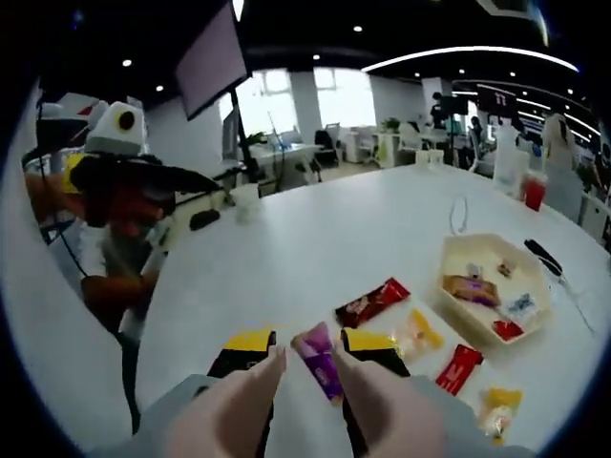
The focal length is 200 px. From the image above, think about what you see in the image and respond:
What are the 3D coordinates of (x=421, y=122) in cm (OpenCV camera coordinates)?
(361.8, -367.2, 500.8)

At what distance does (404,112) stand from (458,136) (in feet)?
9.202

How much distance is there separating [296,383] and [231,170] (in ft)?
2.356

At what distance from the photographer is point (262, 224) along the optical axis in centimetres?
46.8

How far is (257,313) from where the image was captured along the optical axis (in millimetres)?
241

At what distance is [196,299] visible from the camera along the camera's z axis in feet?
0.894

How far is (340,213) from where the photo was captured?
0.463 metres

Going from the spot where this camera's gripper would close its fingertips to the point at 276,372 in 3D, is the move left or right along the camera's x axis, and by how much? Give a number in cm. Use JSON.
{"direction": "left", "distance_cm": 2.7}

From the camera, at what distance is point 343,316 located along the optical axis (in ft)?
0.684

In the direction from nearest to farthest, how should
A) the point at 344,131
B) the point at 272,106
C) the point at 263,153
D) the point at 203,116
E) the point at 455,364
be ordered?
the point at 455,364 < the point at 263,153 < the point at 203,116 < the point at 272,106 < the point at 344,131

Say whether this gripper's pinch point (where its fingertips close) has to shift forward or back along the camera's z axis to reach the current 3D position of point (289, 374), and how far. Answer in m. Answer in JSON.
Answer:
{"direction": "forward", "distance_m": 0.037}

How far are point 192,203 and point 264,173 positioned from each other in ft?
5.670

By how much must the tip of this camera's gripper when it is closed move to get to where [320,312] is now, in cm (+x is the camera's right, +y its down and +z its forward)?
(0.2, 3.6, 10.3)

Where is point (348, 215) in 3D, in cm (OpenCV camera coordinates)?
(9.0, -4.8, 44.8)

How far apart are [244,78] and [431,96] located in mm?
6313

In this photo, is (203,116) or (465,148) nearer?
(465,148)

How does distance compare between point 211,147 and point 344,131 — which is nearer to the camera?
point 211,147

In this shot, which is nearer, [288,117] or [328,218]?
[328,218]

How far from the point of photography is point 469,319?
0.154m

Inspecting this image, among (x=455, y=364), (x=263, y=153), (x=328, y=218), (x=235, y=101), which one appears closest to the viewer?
(x=455, y=364)

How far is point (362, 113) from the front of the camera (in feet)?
15.138

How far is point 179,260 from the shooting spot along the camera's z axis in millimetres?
383

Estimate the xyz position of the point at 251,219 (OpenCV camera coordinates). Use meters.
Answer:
(-0.146, -0.042, 0.498)

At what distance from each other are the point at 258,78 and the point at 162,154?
2.735 meters

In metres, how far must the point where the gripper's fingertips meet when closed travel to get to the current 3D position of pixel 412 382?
0.082

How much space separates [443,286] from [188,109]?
3.878ft

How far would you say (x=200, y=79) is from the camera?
0.558 meters
